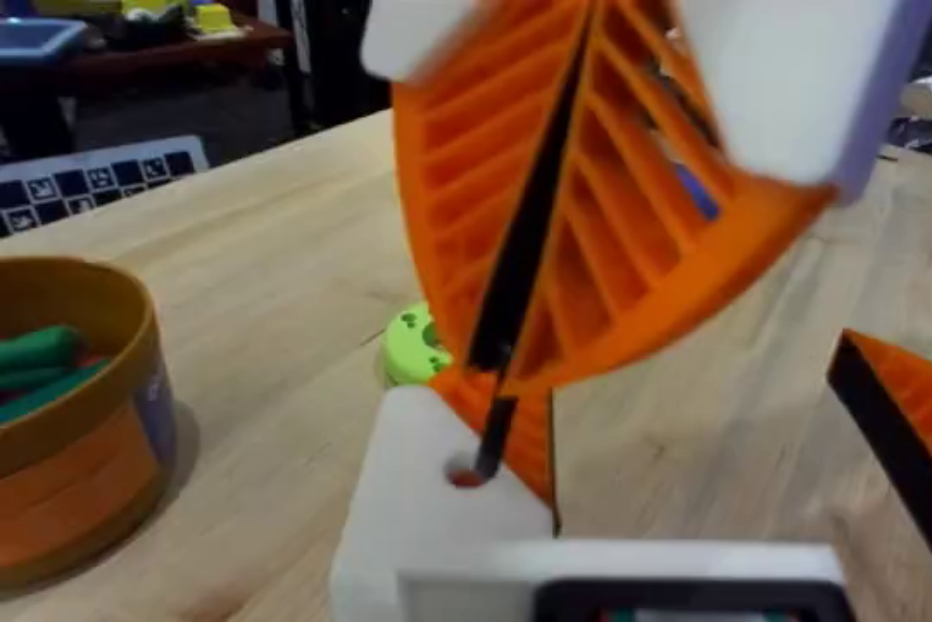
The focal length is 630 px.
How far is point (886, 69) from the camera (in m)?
0.09
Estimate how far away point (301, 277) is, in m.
0.50
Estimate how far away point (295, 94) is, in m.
2.79
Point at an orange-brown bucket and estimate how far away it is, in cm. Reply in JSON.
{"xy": [87, 450], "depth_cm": 26.0}
